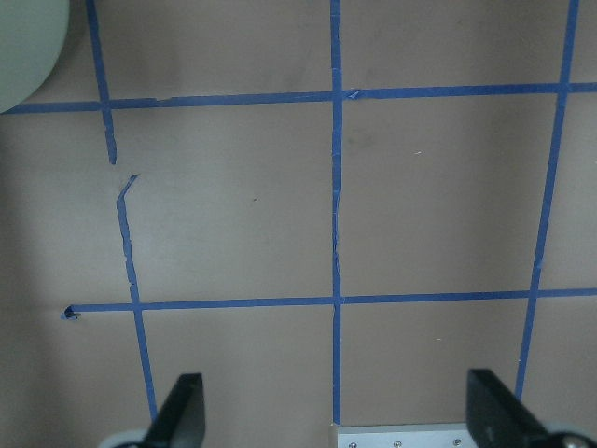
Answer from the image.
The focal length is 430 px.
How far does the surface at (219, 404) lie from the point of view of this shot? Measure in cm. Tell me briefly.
I'd estimate 57.9 cm.

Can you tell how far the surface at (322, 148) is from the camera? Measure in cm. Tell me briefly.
I'd say 47.2 cm.

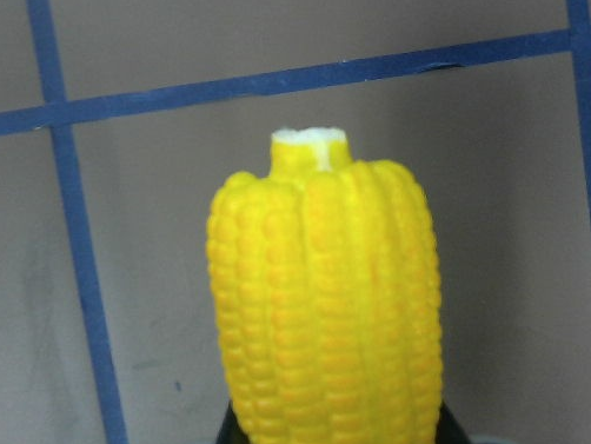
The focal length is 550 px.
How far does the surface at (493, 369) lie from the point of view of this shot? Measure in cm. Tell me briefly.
I'd estimate 25.7 cm.

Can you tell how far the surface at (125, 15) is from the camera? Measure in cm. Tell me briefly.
I'd say 23.5 cm.

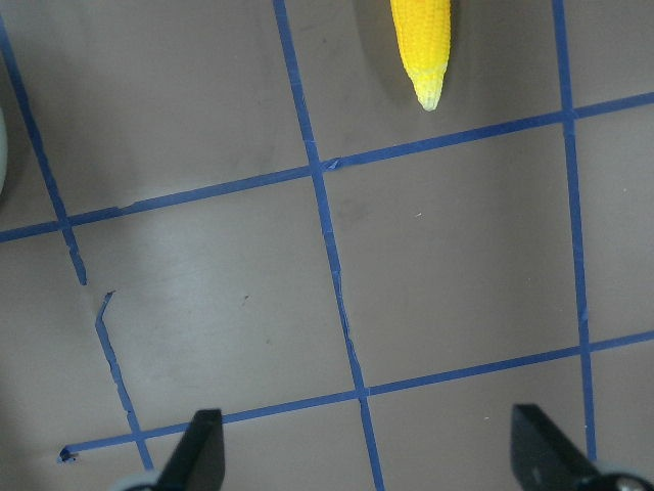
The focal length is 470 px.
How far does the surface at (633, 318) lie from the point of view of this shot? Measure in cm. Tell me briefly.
I'd estimate 49.0 cm.

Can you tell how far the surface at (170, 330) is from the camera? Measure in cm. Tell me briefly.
I'd say 48.2 cm.

